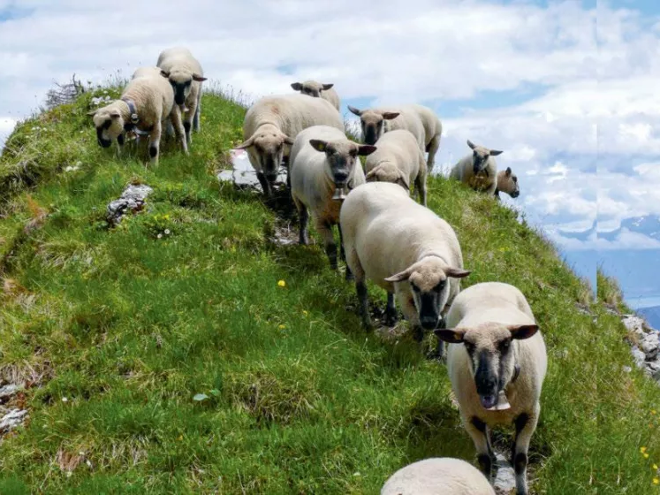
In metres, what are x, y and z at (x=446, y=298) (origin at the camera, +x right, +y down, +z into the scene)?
(1.19, 0.52, 7.87)

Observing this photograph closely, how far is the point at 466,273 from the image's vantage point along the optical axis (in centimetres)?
761

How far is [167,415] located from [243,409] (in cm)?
73

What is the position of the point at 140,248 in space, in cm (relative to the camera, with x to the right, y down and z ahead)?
(-270, 2, 1101)

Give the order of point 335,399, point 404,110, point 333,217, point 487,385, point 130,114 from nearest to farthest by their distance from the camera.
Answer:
1. point 487,385
2. point 335,399
3. point 333,217
4. point 130,114
5. point 404,110

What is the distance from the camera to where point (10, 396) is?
8730mm

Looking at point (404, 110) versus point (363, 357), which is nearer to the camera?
point (363, 357)

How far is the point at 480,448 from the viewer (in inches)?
251

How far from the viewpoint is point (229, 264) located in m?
10.6

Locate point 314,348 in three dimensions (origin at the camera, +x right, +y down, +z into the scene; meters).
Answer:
(-0.16, 1.09, 8.27)

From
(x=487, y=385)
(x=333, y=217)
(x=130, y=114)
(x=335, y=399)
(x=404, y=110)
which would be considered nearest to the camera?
(x=487, y=385)

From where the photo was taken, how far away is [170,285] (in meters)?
9.85

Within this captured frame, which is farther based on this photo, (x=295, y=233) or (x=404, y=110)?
(x=404, y=110)

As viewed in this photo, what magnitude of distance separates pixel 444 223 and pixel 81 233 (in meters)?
5.69

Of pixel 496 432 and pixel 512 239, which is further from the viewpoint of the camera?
pixel 512 239

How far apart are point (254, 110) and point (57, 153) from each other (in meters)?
4.17

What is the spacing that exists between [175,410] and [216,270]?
3118 mm

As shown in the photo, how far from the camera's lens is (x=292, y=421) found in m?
7.28

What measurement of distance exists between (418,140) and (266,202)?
17.0 feet

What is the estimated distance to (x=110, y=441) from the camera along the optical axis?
7328 mm

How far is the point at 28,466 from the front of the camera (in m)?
7.53

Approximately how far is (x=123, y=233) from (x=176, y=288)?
6.71 feet

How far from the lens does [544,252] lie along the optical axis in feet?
51.9
